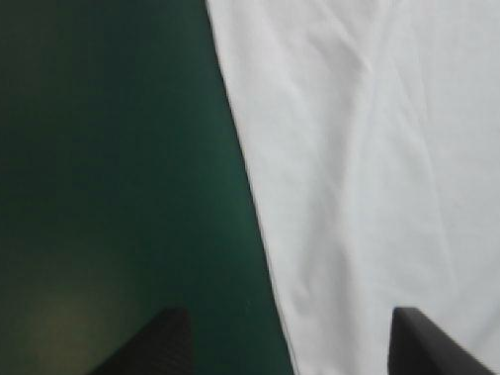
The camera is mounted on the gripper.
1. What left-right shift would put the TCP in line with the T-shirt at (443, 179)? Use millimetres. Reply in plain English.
The arm's lateral step to align the jaws with the T-shirt at (443, 179) is 97 millimetres to the right.
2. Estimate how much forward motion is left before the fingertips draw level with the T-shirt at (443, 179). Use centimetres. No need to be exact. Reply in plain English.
Looking down the gripper's axis, the fingertips are behind the T-shirt at (443, 179) by 19 centimetres.
